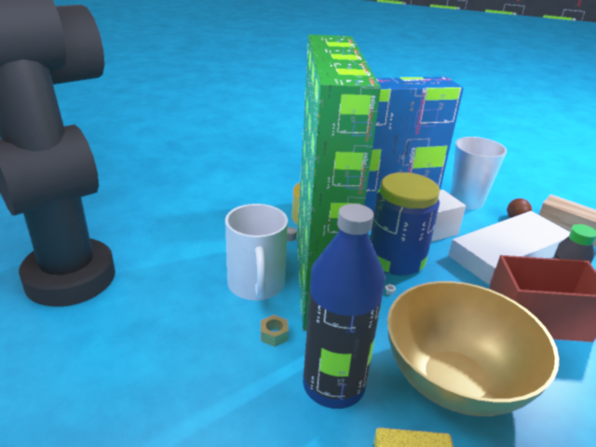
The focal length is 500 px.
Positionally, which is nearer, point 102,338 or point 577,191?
point 102,338

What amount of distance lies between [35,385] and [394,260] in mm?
460

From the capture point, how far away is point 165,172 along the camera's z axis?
3.113ft

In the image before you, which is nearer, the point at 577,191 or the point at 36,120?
the point at 36,120

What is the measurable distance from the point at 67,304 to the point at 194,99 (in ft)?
2.641

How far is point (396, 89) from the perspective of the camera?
0.745 meters

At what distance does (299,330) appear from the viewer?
24.18 inches

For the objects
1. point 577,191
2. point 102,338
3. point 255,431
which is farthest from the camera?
point 577,191

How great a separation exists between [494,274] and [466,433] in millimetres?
230

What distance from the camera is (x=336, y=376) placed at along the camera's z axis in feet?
1.620

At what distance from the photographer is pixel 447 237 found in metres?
0.806

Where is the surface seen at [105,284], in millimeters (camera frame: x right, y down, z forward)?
(-250, 79, 652)

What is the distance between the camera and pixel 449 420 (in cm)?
51.5

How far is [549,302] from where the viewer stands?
23.26 inches

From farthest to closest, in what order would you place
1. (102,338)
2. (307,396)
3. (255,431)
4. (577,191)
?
(577,191)
(102,338)
(307,396)
(255,431)

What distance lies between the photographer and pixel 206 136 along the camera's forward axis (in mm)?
1105

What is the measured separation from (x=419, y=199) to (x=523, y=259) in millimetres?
154

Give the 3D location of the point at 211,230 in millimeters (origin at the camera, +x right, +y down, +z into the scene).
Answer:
(-136, 11, 790)

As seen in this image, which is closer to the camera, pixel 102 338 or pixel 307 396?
pixel 307 396

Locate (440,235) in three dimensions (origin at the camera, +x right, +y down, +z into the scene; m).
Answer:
(0.225, 0.018, 0.795)

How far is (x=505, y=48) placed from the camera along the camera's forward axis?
6.522 ft

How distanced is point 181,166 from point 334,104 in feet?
1.896

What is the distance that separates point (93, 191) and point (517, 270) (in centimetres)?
54.4
